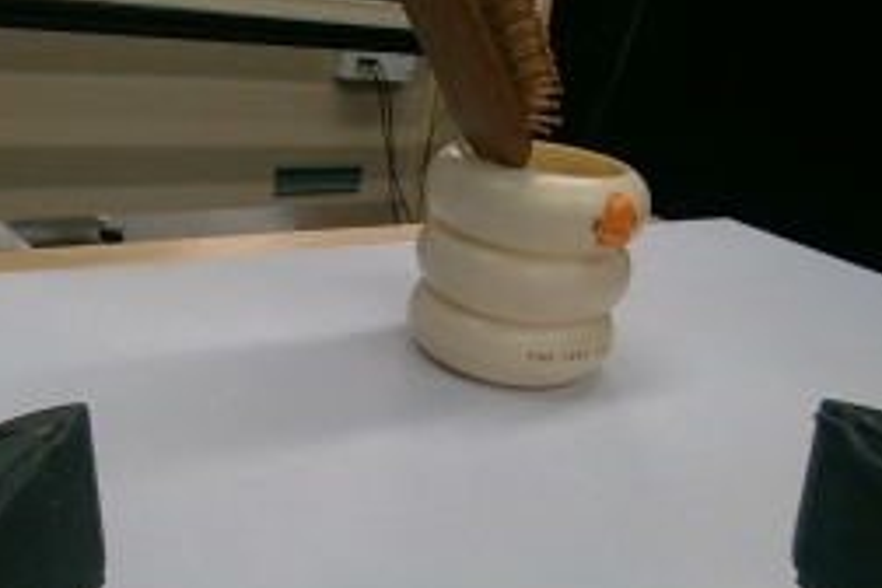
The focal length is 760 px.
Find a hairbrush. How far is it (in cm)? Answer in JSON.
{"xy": [481, 54], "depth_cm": 28.2}
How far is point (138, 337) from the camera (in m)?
0.358
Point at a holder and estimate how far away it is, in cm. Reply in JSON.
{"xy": [526, 267], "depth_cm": 32.4}
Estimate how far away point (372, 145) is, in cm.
165.3
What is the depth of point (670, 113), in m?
1.536
